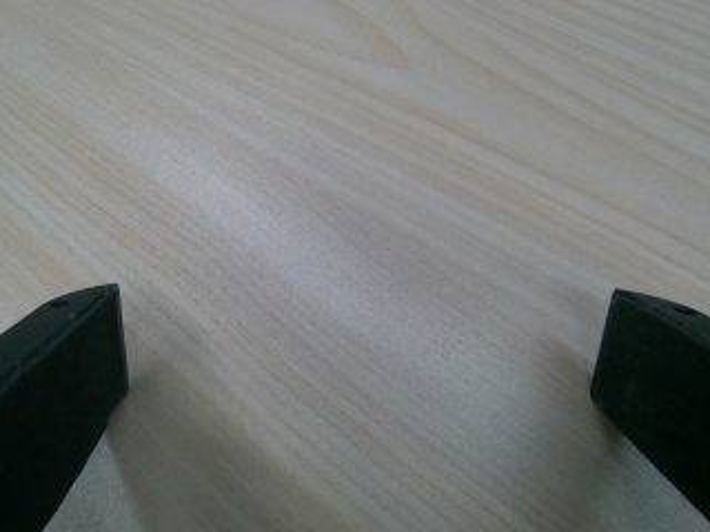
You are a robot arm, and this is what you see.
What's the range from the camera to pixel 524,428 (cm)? About 9.7 cm
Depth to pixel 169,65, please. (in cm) About 13.4 cm
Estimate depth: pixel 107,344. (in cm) About 7.0 cm
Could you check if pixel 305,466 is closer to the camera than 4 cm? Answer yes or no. No
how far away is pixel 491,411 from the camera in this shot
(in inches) About 3.9 in
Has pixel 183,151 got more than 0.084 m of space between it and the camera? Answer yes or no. Yes
